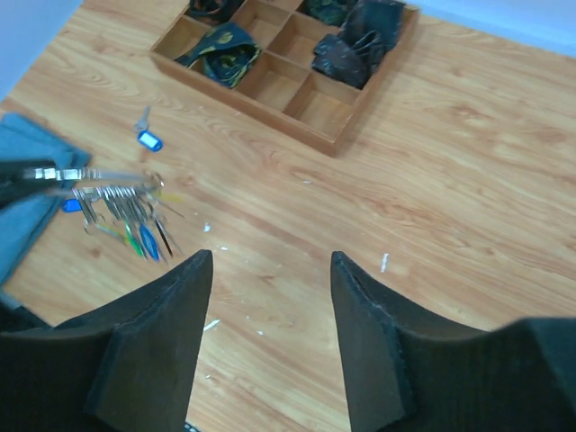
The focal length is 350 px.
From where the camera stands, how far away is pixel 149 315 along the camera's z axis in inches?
3.20

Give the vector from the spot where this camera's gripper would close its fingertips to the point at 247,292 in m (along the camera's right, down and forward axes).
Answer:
(-0.045, 0.088, 0.325)

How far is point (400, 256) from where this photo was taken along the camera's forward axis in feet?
1.52

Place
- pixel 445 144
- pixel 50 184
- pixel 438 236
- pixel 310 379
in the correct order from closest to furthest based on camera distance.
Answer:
pixel 50 184
pixel 310 379
pixel 438 236
pixel 445 144

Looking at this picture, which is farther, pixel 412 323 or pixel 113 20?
pixel 113 20

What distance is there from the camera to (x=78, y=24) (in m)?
0.67

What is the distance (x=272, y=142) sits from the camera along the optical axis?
1.767 ft

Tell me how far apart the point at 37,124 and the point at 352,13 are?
0.54 meters

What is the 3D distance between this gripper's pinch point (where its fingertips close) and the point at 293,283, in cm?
33.0

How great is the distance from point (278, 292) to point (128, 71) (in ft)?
1.55

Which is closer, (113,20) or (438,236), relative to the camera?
(438,236)

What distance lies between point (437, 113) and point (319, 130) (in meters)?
0.18

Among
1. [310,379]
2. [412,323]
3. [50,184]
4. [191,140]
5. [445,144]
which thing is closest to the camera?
[412,323]

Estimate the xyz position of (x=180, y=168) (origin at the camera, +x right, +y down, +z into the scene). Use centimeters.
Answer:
(-16.3, -7.0, 54.5)

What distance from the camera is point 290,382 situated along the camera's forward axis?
433mm

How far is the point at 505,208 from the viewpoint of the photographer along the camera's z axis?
1.526 feet

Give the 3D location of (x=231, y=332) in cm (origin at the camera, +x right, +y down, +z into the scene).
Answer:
(-7.1, 15.7, 46.0)

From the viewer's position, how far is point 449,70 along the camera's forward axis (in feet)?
1.77

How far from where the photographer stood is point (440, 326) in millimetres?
72

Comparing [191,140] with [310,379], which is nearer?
[310,379]

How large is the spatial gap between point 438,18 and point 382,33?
0.16 metres

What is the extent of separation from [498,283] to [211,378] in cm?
38.4

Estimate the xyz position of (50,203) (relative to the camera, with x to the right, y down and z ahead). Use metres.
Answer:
(-0.362, -0.015, 0.535)

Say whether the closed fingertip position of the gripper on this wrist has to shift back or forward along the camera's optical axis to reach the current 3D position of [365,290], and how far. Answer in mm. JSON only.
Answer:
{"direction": "back", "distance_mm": 50}

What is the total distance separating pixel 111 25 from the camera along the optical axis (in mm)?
658

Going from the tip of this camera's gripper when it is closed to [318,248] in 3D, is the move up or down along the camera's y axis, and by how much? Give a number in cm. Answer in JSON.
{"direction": "down", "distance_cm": 2.9}

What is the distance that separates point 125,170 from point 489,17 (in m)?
0.63
